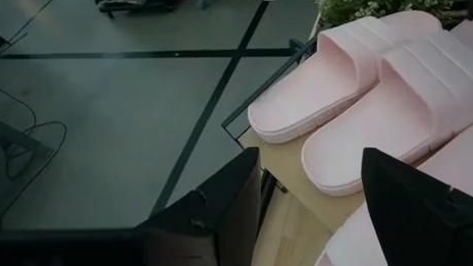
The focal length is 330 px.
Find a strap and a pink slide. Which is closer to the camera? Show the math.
Strap: at (454, 80), depth ≈ 30.7 cm
Pink slide: at (308, 98), depth ≈ 38.8 cm
Comparison: 30.7 < 38.8
Closer: strap
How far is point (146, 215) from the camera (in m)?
1.663
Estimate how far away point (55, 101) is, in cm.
265.3
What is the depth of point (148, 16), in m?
2.944
